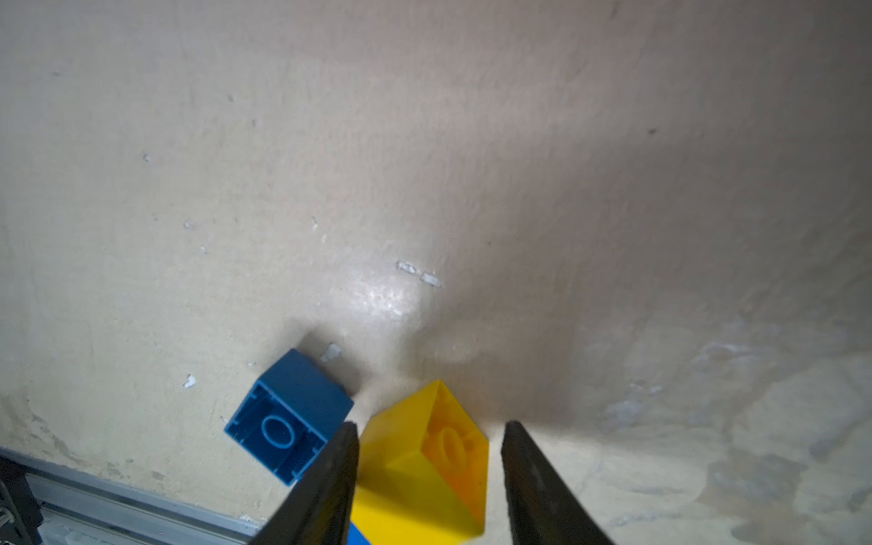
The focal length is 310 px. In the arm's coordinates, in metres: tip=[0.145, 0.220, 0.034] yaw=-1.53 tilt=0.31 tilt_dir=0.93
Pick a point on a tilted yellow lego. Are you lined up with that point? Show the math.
Tilted yellow lego: at (425, 467)
Where the gripper would land: (427, 444)
Offset right in the image ≈ 0.001 m
Offset up in the image ≈ 0.001 m
Image right, in the arm's axes = (cos(yaw), sin(yaw)) = (cos(-1.53), sin(-1.53)) = (0.041, -0.999)
Image up, in the arm's axes = (-sin(yaw), cos(yaw)) = (0.999, 0.041)
Move = offset right × image right + offset up × image up = 0.001 × (0.041, -0.999) + 0.001 × (0.999, 0.041) = (0.001, -0.001) m
New position = tip + move = (0.145, 0.220) + (0.001, -0.001) = (0.146, 0.219) m
Length of the move = √(0.001² + (-0.001)²) = 0.001 m
Lined up (within 0.02 m)? 0.001 < 0.02, so yes
